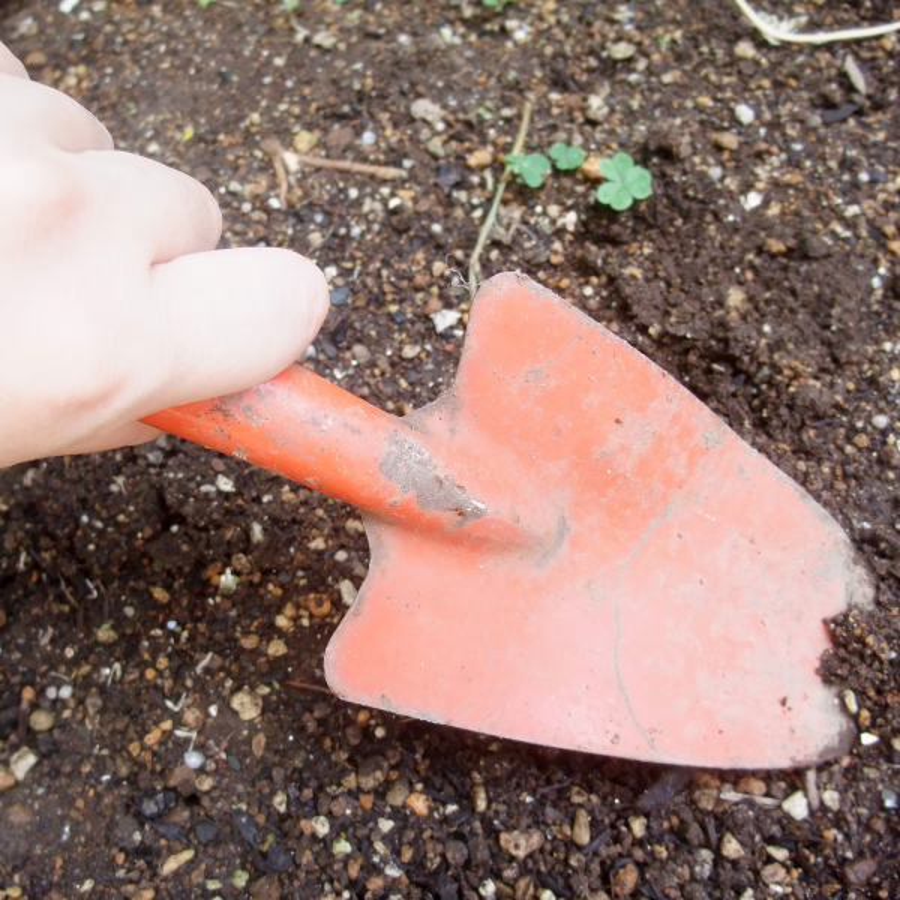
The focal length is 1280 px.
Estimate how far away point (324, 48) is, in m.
0.383
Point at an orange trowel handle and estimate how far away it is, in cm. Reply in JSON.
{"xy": [330, 447], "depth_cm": 26.3}
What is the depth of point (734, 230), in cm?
34.3
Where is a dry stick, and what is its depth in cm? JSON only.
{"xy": [497, 204], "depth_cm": 35.3}
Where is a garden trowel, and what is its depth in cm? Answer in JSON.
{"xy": [567, 551], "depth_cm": 29.1}
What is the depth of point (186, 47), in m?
0.389
